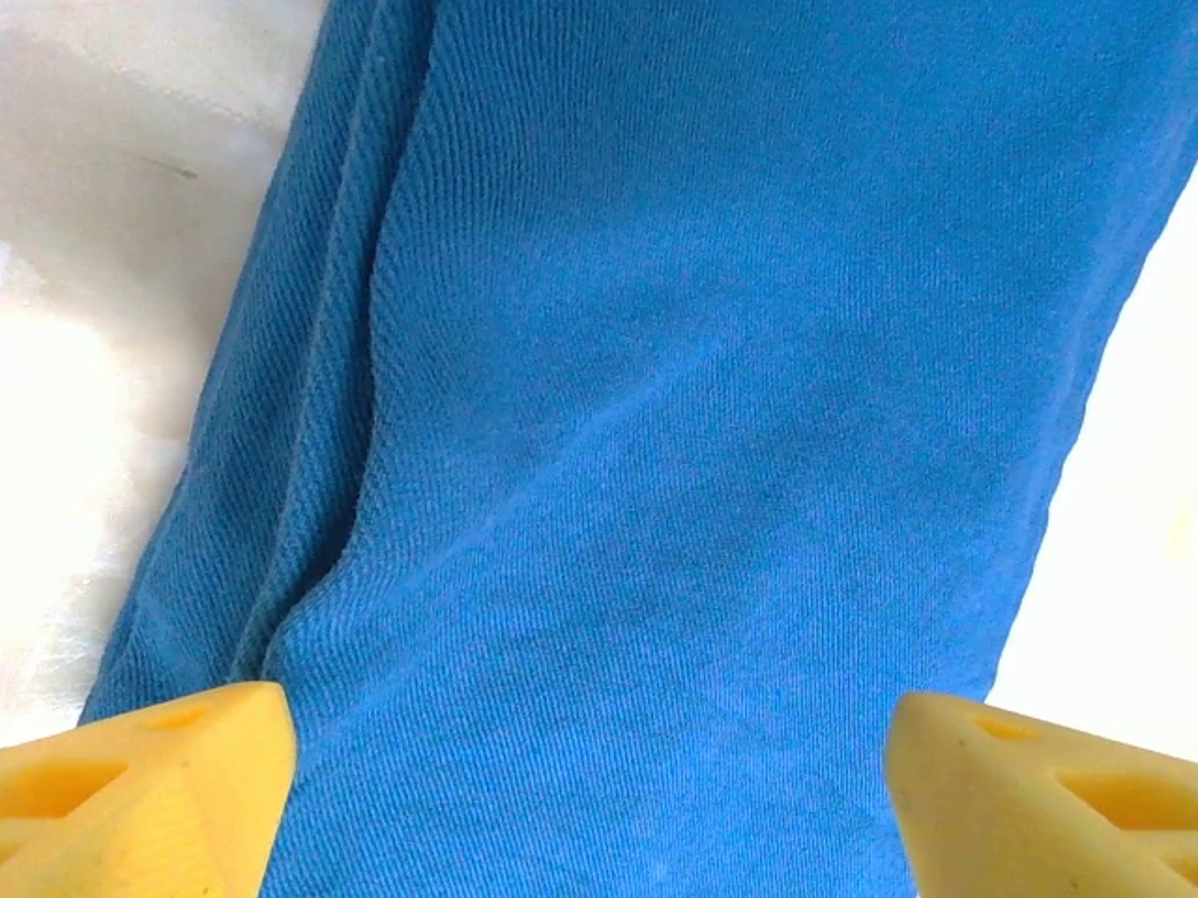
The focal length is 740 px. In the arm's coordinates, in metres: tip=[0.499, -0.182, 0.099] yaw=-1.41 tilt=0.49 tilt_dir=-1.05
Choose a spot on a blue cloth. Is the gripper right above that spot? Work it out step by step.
Blue cloth: at (517, 552)
Spot straight below the gripper: (459, 555)
Offset right in the picture ≈ 0.014 m
Offset up in the picture ≈ -0.004 m
Picture right, in the arm's axes = (cos(yaw), sin(yaw)) = (cos(-1.41), sin(-1.41)) = (0.160, -0.987)
Picture up, in the arm's axes = (-sin(yaw), cos(yaw)) = (0.987, 0.160)
Move = offset right × picture right + offset up × picture up = 0.014 × (0.160, -0.987) + (-0.004) × (0.987, 0.160) = (-0.002, -0.014) m
New position = tip + move = (0.499, -0.182) + (-0.002, -0.014) = (0.497, -0.196) m
Distance to move = √((-0.002)² + (-0.014)²) = 0.014 m
Lined up (within 0.02 m)? 0.014 < 0.02, so yes
